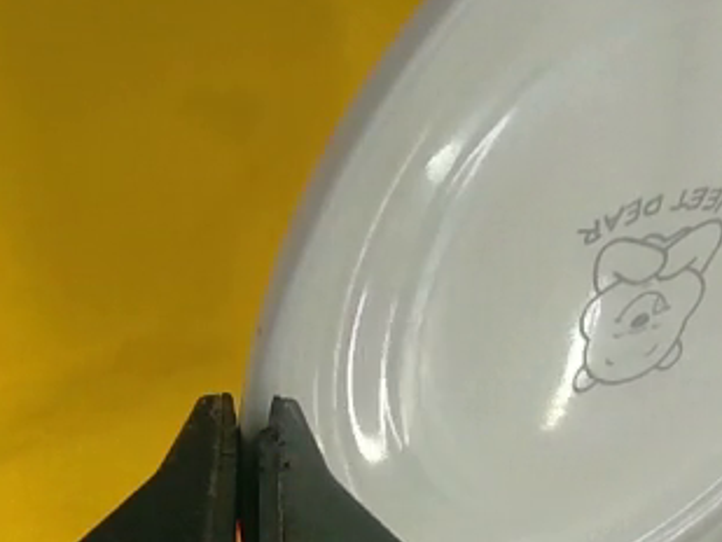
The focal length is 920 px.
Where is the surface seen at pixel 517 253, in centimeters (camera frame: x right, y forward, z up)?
(2.8, 17.0, 0.3)

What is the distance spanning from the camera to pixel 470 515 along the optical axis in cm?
19.1

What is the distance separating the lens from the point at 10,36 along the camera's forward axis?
239 mm

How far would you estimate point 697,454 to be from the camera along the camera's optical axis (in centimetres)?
22.8

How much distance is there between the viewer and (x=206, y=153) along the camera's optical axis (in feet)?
0.927

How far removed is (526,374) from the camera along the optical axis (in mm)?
185

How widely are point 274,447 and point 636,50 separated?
9.4 cm

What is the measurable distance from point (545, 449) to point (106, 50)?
0.161 m

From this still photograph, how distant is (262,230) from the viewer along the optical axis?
0.301 meters

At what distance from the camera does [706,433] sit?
22.7 centimetres

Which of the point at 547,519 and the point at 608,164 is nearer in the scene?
the point at 608,164

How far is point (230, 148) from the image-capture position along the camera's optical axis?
11.32 inches

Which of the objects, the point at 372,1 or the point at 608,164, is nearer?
the point at 608,164

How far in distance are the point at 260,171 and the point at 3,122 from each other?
8.5 cm

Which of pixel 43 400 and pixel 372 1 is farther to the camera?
pixel 372 1

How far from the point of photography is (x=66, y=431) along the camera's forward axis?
27.0cm

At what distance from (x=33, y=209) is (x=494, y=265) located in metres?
0.144

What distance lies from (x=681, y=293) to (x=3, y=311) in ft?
0.578

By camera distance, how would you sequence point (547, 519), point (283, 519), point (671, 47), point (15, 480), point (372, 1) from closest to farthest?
1. point (283, 519)
2. point (671, 47)
3. point (547, 519)
4. point (15, 480)
5. point (372, 1)

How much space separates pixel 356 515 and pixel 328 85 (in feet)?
0.749

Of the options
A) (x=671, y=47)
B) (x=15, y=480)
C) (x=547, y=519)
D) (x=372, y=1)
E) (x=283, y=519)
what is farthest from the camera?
(x=372, y=1)

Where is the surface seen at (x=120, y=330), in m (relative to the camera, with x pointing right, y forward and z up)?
(-0.074, 0.275, -0.018)

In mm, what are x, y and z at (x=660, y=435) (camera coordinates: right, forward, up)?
(68, 218, -38)
